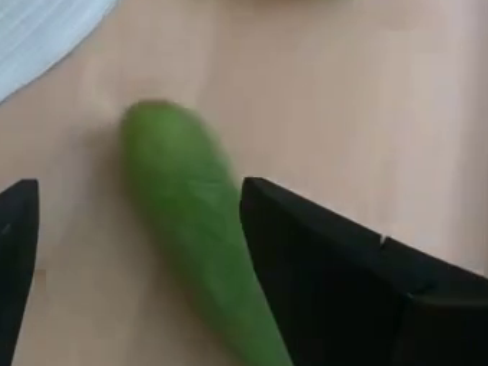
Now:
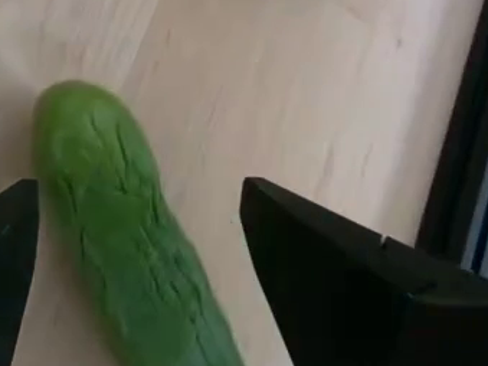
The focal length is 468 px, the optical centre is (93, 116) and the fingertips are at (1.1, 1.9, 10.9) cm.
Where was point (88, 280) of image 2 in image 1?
[182, 263]
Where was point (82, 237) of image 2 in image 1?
[172, 226]
